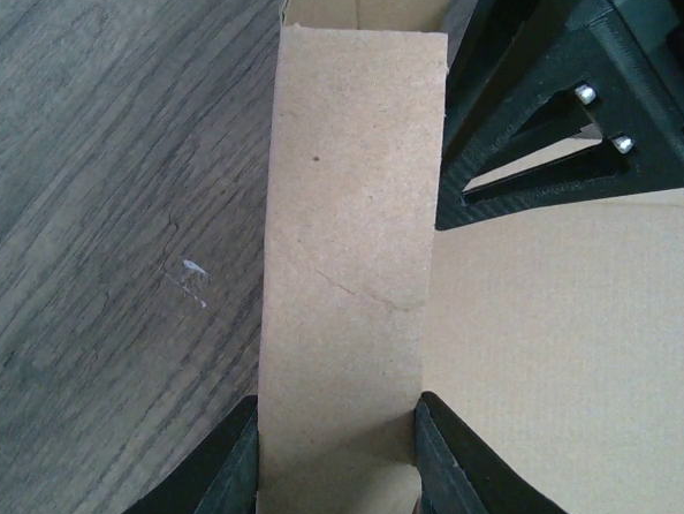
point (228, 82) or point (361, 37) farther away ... Point (228, 82).
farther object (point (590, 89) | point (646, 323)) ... Point (646, 323).
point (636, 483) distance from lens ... 203 mm.
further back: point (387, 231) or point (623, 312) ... Point (623, 312).
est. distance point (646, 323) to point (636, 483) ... 72 mm.
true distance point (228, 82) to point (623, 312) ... 212 mm.
